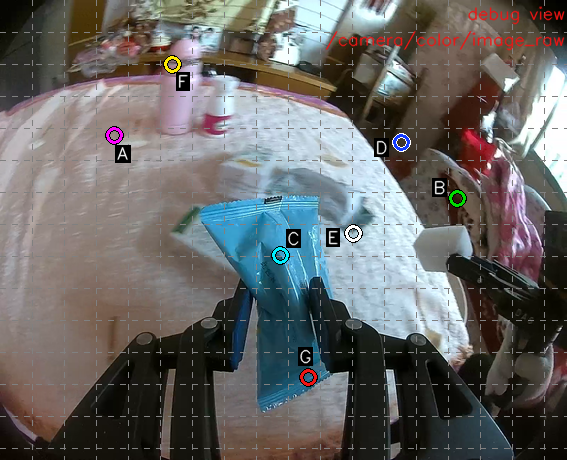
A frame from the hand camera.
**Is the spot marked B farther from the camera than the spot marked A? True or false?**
true

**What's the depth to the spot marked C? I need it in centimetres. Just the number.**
11.1

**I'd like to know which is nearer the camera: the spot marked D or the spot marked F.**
spot marked F

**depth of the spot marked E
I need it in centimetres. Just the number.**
31.1

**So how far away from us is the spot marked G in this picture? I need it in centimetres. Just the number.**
9.7

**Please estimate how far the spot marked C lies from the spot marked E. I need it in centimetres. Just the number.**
22.8

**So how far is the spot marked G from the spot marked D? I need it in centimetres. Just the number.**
177.5

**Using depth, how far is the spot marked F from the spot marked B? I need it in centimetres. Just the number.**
102.5

